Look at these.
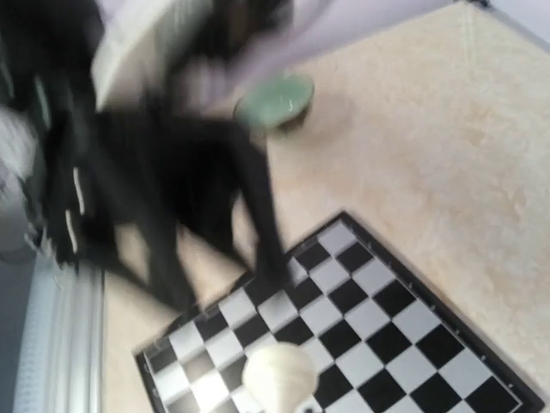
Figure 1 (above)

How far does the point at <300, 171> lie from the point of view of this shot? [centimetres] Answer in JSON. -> {"estimate_cm": 57.4}
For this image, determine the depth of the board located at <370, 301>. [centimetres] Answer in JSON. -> {"estimate_cm": 40.0}
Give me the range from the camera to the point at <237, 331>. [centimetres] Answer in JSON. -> {"estimate_cm": 42.8}
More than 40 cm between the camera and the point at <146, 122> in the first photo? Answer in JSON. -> {"estimate": false}
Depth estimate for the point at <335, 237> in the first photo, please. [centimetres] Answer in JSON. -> {"estimate_cm": 46.5}
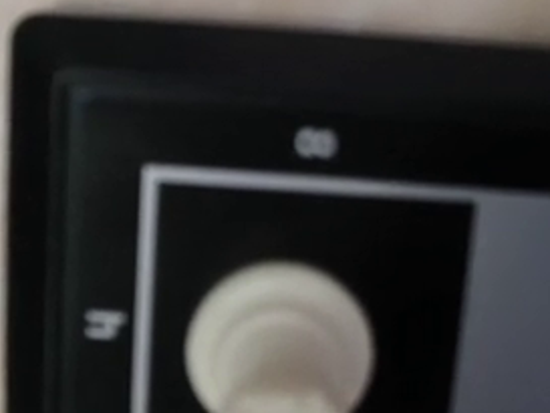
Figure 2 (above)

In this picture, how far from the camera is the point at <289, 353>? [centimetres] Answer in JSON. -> {"estimate_cm": 8.9}
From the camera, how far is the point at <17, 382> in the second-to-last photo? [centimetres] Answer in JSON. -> {"estimate_cm": 49.3}
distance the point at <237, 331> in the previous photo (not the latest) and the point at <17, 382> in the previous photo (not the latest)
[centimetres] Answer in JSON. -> {"estimate_cm": 31.5}
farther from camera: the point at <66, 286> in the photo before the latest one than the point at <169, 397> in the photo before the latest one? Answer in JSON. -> {"estimate": true}
